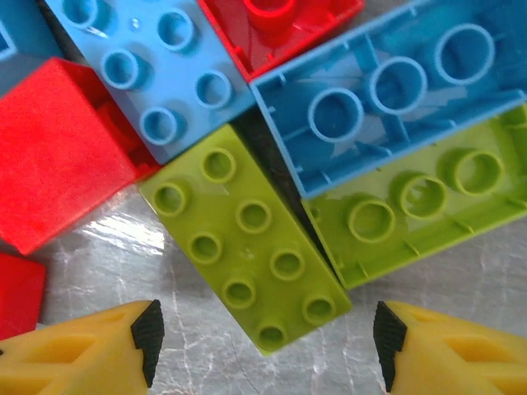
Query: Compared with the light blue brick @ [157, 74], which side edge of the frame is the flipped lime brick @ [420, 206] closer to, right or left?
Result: right
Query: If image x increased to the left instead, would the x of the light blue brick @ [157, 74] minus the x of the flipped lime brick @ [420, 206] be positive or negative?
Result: positive
